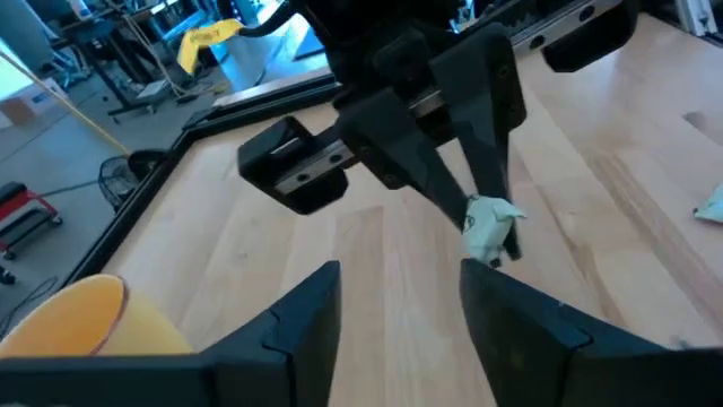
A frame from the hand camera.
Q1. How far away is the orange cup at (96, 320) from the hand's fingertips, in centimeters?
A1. approximately 23.1 centimeters

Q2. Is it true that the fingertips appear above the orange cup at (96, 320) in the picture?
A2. yes

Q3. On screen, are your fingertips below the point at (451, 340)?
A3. no

